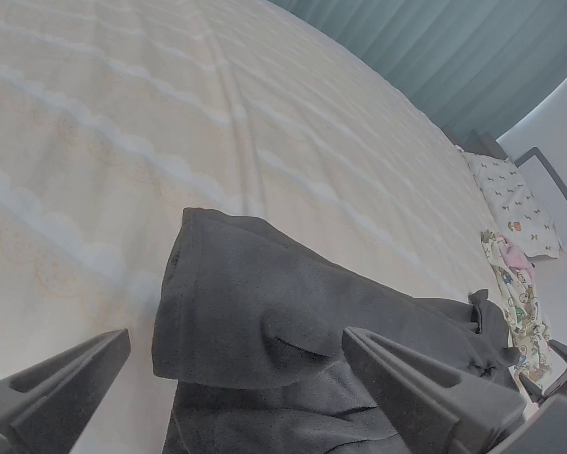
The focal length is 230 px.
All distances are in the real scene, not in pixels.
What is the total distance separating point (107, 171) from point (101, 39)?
19.4 cm

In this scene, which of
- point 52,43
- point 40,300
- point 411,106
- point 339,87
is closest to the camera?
point 40,300

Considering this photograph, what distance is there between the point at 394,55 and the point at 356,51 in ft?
0.759

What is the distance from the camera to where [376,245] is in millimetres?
224

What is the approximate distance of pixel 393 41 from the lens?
1.082 metres

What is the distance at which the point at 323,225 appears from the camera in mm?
192

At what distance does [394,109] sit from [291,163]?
637 mm

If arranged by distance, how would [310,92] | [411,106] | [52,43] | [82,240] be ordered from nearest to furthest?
[82,240]
[52,43]
[310,92]
[411,106]

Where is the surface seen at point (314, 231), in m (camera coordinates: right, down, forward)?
(0.024, 0.003, 0.183)

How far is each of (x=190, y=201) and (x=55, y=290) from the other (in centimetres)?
8.9

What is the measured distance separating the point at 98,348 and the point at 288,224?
0.137m

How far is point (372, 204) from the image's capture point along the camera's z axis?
0.258m

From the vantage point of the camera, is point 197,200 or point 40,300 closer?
point 40,300

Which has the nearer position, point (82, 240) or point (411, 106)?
point (82, 240)

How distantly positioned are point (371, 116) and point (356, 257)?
1.218 feet

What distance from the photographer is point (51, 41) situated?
12.0cm

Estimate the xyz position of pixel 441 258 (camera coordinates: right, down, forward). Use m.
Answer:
(0.231, 0.046, 0.314)

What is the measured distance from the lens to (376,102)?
55.4cm

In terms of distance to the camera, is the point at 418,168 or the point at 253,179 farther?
the point at 418,168

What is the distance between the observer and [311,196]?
0.662ft

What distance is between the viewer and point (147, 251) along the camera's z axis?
0.106 m

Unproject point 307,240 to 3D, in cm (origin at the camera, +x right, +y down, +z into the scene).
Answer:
(1.8, 1.0, 17.4)

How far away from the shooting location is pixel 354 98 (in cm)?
44.5
